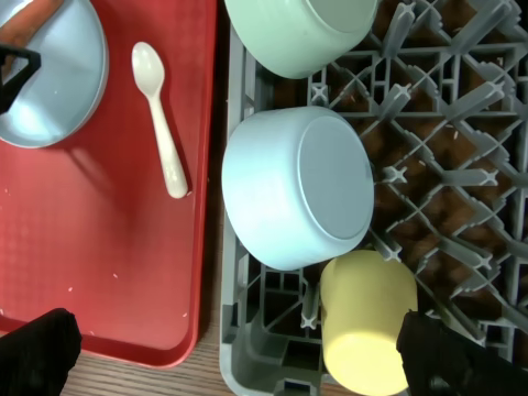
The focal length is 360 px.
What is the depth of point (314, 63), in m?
0.248
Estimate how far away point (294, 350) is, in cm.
31.4
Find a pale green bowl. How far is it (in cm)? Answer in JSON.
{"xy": [300, 34], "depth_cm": 22.1}
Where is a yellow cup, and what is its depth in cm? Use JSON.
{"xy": [366, 320], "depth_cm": 22.7}
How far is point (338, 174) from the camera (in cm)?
22.6
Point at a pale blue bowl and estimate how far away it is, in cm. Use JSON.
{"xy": [300, 187], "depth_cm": 20.2}
